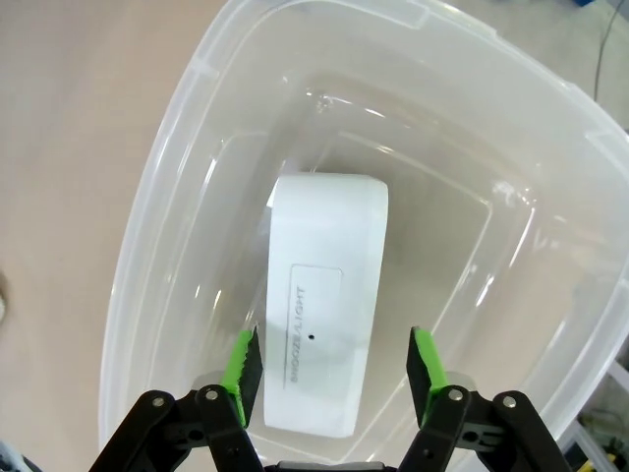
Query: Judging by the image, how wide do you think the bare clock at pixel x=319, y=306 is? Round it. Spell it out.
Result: five centimetres
